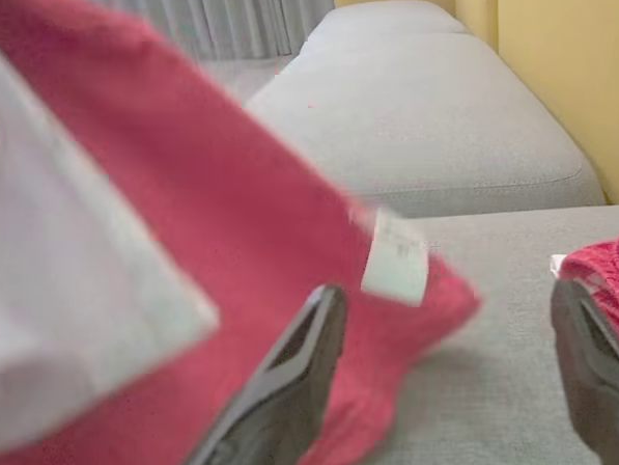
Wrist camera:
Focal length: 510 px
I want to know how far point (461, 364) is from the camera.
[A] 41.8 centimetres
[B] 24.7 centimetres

[B]

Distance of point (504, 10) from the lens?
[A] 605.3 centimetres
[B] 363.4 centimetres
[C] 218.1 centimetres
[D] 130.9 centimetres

[D]

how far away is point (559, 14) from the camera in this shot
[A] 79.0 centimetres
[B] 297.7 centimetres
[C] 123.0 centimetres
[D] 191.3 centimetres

[A]

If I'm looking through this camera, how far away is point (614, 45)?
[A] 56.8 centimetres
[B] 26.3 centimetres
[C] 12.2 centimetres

[A]

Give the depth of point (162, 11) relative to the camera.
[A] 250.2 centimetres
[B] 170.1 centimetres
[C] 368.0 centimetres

[C]

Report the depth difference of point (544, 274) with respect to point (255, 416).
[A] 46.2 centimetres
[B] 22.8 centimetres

[B]

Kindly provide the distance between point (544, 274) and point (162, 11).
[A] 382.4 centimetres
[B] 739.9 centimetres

[A]

